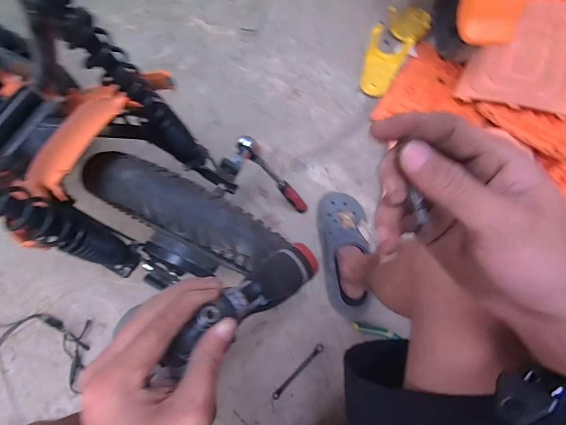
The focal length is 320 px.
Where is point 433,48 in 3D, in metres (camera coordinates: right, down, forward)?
(0.421, -0.459, 0.906)

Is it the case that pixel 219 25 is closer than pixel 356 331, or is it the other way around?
pixel 356 331

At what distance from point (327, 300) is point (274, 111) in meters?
0.496

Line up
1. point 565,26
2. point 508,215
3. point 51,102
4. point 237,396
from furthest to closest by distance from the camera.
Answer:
1. point 565,26
2. point 237,396
3. point 51,102
4. point 508,215

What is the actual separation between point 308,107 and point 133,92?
54.1 centimetres

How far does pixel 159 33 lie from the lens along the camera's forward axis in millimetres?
932

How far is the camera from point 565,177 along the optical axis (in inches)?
29.16

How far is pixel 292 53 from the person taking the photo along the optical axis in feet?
3.015

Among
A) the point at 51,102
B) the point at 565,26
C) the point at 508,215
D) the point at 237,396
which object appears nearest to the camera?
the point at 508,215

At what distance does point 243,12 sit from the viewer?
37.77 inches

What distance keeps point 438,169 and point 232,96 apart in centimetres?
79.2

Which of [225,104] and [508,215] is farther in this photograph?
[225,104]

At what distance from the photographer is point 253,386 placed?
0.651 meters

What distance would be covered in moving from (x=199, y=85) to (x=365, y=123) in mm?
452

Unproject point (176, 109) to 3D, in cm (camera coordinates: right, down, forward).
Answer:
(-27.4, -26.4, 83.0)

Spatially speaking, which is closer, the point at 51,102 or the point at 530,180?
the point at 530,180

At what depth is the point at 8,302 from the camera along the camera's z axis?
0.691 metres

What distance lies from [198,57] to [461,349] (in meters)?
0.921

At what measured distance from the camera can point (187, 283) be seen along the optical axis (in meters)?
0.231

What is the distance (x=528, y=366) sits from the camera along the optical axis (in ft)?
0.720

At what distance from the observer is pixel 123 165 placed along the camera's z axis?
0.393m

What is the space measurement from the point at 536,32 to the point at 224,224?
0.952m

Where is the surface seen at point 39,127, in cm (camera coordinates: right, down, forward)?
(-39.0, -13.5, 52.0)
